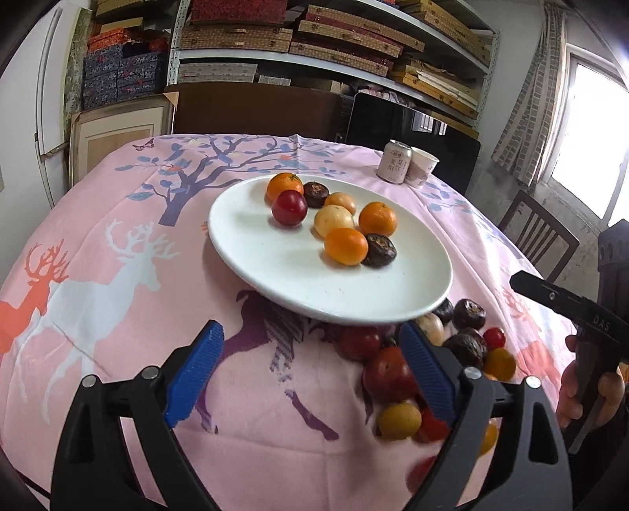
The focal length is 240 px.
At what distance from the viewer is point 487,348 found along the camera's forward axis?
0.577ft

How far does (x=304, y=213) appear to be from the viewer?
260mm

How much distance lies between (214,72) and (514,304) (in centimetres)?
136.5

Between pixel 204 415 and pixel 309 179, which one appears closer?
pixel 204 415

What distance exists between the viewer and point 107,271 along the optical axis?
0.166 m

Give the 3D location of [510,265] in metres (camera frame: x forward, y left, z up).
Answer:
(0.335, -0.368, -0.012)

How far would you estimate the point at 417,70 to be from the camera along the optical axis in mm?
954

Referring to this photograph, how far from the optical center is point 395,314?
153 millimetres

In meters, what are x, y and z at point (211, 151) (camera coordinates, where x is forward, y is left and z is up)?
(0.442, 0.208, 0.224)

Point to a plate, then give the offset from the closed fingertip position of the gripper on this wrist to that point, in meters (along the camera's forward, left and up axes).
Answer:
(275, 271), offset (0.076, 0.030, 0.024)

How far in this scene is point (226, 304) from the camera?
0.184 meters

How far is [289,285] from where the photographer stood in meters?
0.196

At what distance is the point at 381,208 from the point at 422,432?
22.9 centimetres

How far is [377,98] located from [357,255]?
1139 mm

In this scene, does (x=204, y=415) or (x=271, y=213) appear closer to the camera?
(x=204, y=415)

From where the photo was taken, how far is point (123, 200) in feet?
0.830

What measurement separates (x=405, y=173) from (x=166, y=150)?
528 mm

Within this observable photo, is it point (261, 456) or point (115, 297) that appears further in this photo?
point (115, 297)
